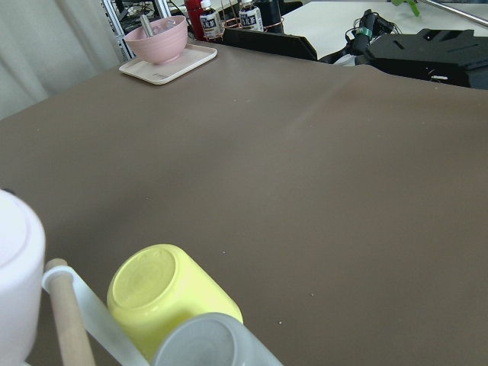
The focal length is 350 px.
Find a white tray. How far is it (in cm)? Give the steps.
Pixel: (195, 55)
Edges: (131, 75), (216, 53)
Size in the image = √((216 - 131)² + (75 - 53)²) = 88 px
Physical size ≈ 26.3 cm
Depth = focal length × physical size / size in the image = 350 × 26.3 / 88 = 104.6 cm
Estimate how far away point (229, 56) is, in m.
1.00
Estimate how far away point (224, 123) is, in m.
0.70
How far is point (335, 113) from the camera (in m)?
0.62
